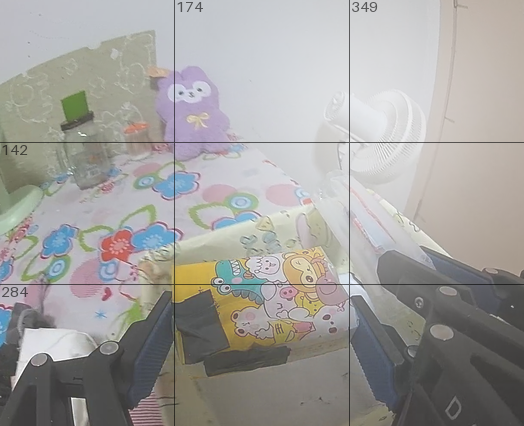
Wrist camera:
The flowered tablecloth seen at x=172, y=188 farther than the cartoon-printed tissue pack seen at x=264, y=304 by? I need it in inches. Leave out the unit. 12.4
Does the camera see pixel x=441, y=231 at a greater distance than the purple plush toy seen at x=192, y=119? yes
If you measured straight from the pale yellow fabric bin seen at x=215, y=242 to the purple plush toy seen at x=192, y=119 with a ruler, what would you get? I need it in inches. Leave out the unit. 15.1
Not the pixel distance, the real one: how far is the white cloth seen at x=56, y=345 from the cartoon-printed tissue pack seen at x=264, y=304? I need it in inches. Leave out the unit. 7.2
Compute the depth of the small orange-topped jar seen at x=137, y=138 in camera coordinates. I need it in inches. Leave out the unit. 19.6
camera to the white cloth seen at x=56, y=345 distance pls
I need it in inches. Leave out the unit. 5.6
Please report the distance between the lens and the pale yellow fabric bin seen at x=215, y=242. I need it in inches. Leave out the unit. 6.8
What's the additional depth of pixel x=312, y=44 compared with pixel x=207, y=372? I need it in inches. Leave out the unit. 21.2
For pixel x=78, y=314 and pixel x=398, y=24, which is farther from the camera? pixel x=398, y=24
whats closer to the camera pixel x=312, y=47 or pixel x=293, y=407 pixel x=293, y=407
